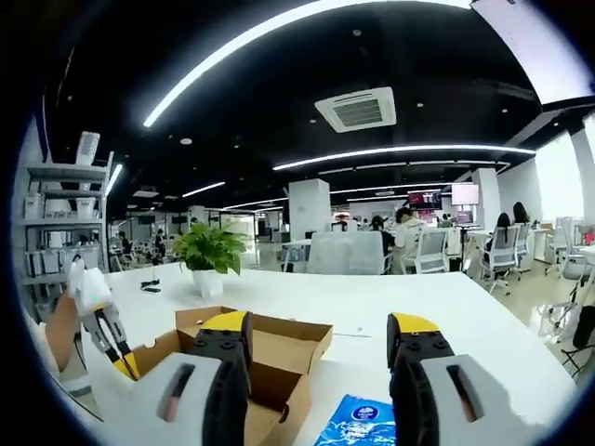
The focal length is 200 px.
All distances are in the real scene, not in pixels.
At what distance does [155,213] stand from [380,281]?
6095mm

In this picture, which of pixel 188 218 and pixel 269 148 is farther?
pixel 188 218

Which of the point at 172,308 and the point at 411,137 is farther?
the point at 411,137

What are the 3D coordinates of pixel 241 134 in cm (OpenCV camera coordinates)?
(-119.6, -152.9, 284.4)

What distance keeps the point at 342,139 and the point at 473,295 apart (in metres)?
3.399

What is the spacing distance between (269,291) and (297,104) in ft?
7.882

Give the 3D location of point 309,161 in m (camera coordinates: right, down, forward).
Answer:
(-0.090, -1.437, 4.173)

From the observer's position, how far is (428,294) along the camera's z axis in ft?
2.088

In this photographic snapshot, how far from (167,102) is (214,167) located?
2577 mm

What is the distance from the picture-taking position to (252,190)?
16.216ft

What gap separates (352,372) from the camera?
0.298 meters

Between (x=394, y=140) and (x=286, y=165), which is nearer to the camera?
(x=394, y=140)

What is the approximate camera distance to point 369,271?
41.94 inches

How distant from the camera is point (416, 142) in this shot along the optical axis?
331.1 cm

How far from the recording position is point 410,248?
2341 millimetres

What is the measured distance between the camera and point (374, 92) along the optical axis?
5.754ft

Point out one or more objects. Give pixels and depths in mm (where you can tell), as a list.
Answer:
- blue packet (358, 423)
- box (279, 348): 310 mm

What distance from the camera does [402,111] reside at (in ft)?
7.763
